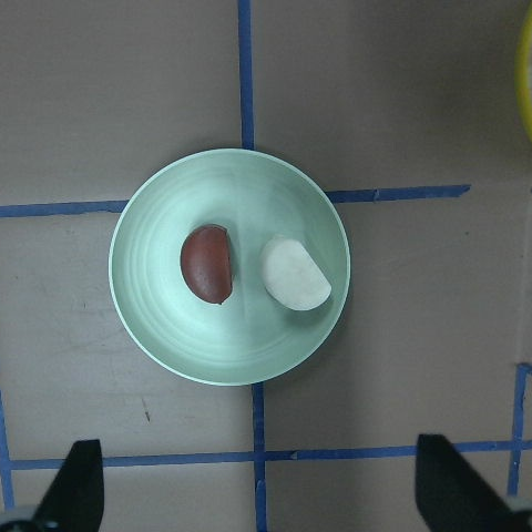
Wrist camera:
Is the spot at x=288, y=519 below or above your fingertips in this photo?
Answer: In the photo, the spot at x=288, y=519 is below the fingertips.
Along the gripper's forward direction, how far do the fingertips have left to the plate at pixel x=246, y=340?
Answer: 11.5 in from the fingertips.
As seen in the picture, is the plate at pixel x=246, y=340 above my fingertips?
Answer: Yes.
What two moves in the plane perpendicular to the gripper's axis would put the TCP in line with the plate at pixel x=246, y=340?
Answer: You'd move 0.5 in to the right and 1.6 in down.
